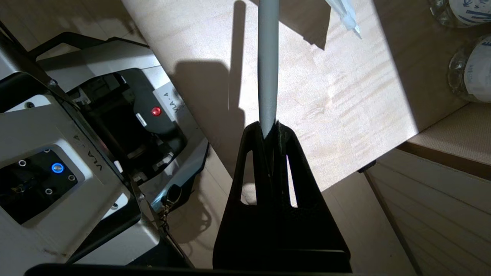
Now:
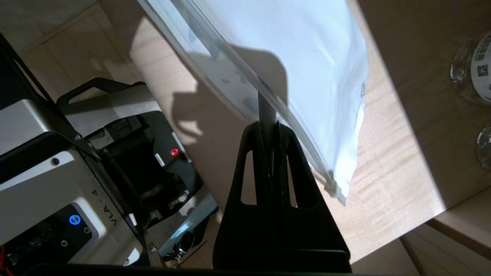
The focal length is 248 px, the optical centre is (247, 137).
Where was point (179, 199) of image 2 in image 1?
[164, 161]
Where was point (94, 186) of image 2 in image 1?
[75, 131]
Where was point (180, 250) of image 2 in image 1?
[168, 200]
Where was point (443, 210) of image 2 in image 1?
[415, 133]
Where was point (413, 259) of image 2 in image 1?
[386, 211]
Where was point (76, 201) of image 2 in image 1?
[57, 143]
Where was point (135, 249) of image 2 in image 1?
[123, 194]
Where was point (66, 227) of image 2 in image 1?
[49, 176]
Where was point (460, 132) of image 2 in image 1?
[434, 57]
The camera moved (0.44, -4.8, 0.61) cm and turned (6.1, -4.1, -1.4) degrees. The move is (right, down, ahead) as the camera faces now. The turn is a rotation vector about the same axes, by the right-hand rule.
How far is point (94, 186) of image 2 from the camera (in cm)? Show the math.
Same point in image 1: (75, 131)
Lens distortion: small
With the camera's turn undone = (75, 131) rotated by (-6.1, 4.1, 1.4) degrees = (100, 153)
Parallax in y = 153 - 186 = -33 px
Pixels from centre = 153 - 137 = 16 px
Depth = (focal length * move down - pixels from centre * move ahead) / parallax = (248 * (-4.8) - 16 * 0.61) / (-33) = (-1190.4 - 9.76) / (-33) = -1200.16 / (-33) = 36.4 cm
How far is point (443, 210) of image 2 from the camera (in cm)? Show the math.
Same point in image 1: (415, 133)
Lens distortion: small
With the camera's turn undone = (415, 133) rotated by (-6.1, 4.1, 1.4) degrees = (443, 165)
Parallax in y = 165 - 210 = -45 px
Pixels from centre = 165 - 137 = 28 px
Depth = (focal length * move down - pixels from centre * move ahead) / parallax = (248 * (-4.8) - 28 * 0.61) / (-45) = (-1190.4 - 17.08) / (-45) = -1207.48 / (-45) = 26.8 cm
